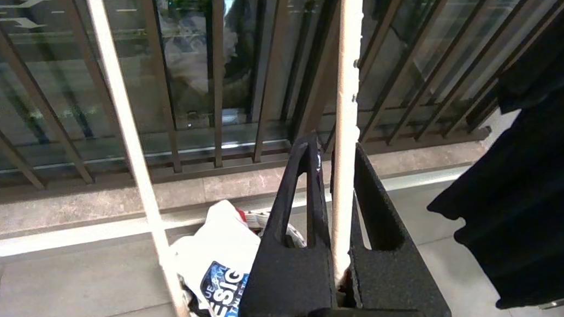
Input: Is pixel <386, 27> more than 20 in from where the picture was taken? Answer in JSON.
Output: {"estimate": true}
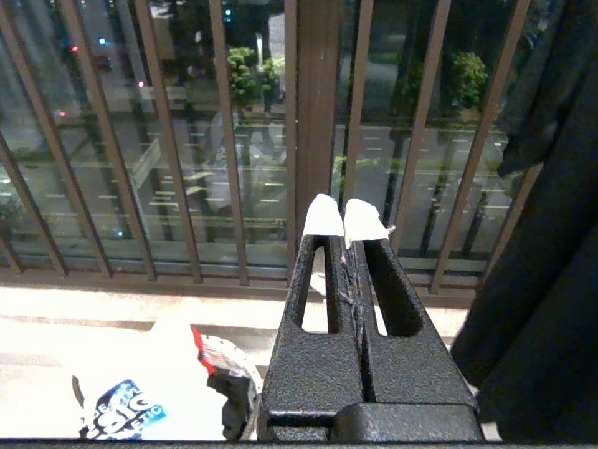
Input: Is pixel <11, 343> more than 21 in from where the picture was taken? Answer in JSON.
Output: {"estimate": true}
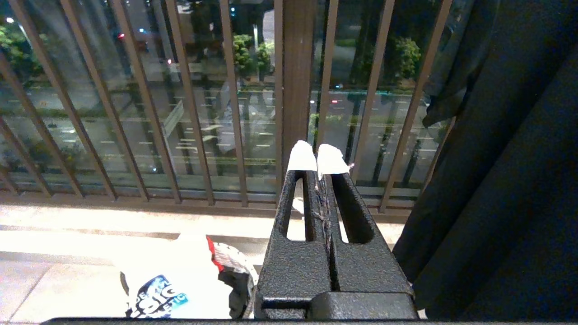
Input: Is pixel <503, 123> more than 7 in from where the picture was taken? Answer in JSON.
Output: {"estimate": true}
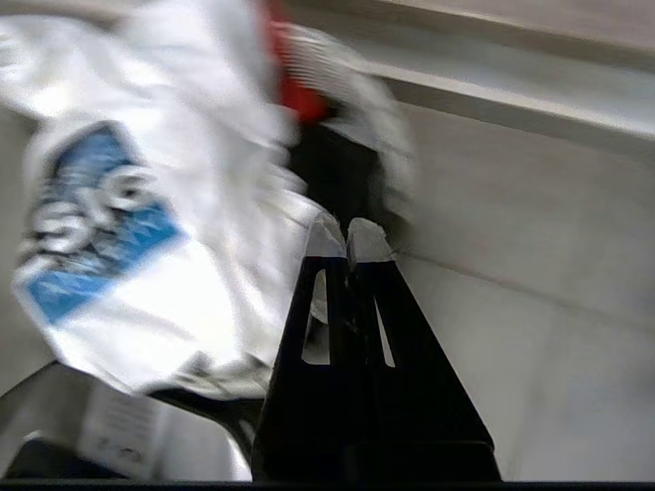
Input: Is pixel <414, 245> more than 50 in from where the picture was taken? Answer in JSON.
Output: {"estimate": false}
